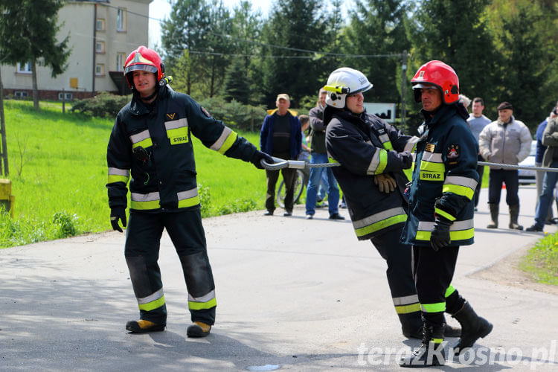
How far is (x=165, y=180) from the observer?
5.42 m

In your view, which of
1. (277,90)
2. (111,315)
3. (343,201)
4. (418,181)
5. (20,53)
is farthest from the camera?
(277,90)

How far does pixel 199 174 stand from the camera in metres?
21.6

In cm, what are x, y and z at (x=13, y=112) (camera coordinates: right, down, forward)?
(-1329, -367, 3706)

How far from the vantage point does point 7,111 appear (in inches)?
1473

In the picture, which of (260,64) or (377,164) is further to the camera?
(260,64)

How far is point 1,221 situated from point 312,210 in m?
5.00

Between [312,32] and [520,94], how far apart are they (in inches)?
954

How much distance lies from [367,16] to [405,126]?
69.1 ft

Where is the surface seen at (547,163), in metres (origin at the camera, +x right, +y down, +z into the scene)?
(4.25, -0.36, 11.69)

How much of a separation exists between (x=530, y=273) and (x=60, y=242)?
18.9ft

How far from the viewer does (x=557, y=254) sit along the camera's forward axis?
934 centimetres

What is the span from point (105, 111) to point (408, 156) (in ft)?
122

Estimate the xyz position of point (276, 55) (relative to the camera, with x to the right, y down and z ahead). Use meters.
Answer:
(-0.21, -10.63, 60.22)

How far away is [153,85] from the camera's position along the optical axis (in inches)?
214

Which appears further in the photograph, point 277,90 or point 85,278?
point 277,90

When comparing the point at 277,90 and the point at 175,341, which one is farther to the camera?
the point at 277,90

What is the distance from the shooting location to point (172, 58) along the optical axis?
7925 centimetres

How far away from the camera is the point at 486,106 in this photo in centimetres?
4262

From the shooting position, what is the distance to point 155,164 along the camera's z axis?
5418 millimetres

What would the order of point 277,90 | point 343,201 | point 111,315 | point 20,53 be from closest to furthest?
point 111,315
point 343,201
point 20,53
point 277,90

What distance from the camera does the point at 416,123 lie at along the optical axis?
148ft

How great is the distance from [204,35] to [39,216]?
70761 millimetres
